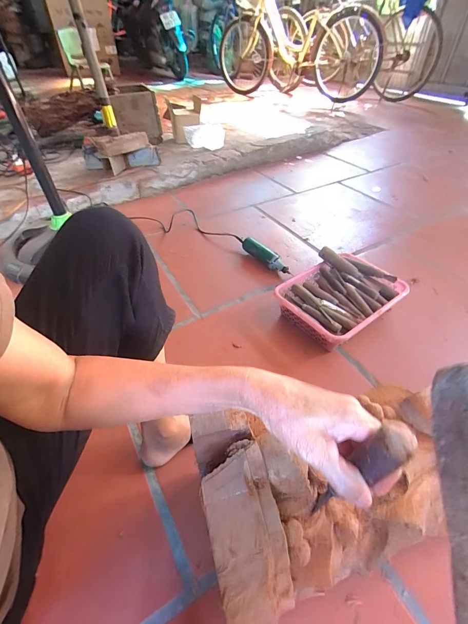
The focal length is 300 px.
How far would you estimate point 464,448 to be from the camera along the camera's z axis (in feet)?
0.456

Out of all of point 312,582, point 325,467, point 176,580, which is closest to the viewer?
point 325,467

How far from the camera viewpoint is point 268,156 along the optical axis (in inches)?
67.88

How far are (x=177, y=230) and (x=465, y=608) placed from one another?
1205mm

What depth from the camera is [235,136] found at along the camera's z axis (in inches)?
79.62

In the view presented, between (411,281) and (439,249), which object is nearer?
(411,281)

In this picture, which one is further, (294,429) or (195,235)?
(195,235)

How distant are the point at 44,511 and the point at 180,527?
23.9 cm

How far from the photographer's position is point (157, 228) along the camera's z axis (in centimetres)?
122.4

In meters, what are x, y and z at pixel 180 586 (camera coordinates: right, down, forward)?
(-0.081, 0.416, 0.451)

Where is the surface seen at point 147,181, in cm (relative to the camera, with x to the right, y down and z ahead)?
(-41.2, -61.7, 141.2)

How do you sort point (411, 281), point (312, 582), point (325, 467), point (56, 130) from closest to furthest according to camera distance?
1. point (325, 467)
2. point (312, 582)
3. point (411, 281)
4. point (56, 130)

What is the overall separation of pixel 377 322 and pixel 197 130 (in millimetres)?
1454

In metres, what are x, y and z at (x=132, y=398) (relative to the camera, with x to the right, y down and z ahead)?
(-0.101, 0.086, 0.297)

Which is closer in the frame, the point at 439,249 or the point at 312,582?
the point at 312,582

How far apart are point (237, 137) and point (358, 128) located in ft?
2.867

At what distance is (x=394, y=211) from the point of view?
1283 mm

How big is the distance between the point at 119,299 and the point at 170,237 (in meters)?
0.854

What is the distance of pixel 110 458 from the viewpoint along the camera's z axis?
1.902ft

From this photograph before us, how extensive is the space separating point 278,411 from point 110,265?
0.255m

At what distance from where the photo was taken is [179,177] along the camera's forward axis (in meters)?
1.467

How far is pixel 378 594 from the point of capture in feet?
1.452

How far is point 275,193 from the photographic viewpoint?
56.70 inches
